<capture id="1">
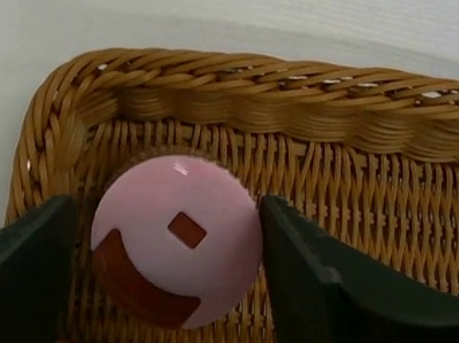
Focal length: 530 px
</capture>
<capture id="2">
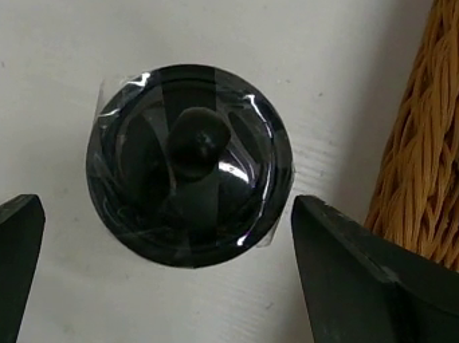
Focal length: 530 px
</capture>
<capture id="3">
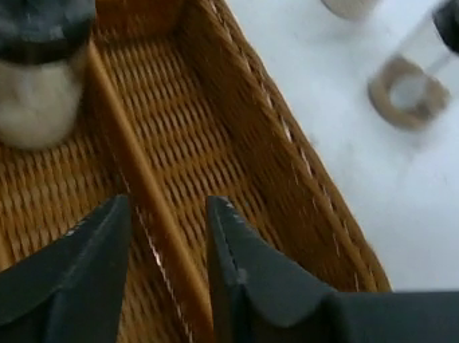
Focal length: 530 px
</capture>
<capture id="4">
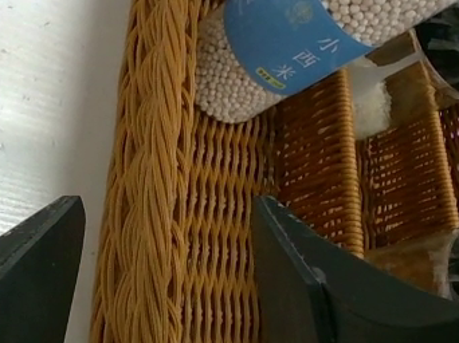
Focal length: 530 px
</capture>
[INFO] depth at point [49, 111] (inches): 9.0
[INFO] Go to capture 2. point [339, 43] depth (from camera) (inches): 11.1
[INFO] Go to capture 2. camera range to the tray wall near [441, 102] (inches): 8.6
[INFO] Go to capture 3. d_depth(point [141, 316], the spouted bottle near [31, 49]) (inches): 2.3
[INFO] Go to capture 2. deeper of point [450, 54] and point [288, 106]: point [288, 106]
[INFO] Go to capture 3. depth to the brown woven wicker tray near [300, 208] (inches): 13.2
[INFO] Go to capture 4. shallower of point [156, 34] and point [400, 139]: point [156, 34]
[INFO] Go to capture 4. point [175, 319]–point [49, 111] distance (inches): 4.5
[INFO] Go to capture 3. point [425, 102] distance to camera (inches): 17.1
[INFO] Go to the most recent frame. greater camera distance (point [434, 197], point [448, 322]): point [434, 197]
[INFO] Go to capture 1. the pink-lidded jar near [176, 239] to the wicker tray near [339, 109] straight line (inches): 4.3
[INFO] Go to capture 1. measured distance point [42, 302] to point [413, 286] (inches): 3.0
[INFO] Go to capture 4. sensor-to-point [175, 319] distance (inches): 6.8
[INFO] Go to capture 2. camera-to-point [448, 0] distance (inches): 10.5
